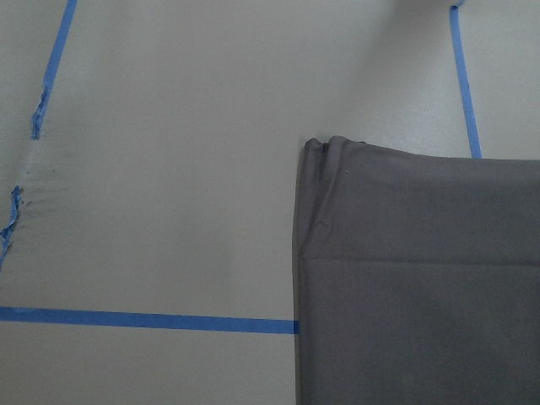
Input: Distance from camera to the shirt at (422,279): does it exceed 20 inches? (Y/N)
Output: N
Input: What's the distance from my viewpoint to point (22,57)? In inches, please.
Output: It's about 14.3 inches away.
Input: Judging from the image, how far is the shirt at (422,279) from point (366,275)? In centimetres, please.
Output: approx 4.6 centimetres
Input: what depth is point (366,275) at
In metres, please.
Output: Looks like 0.313 metres.
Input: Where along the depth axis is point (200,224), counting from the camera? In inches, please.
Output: I'd say 12.6 inches.
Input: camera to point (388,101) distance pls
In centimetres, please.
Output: The depth is 37.8 centimetres.
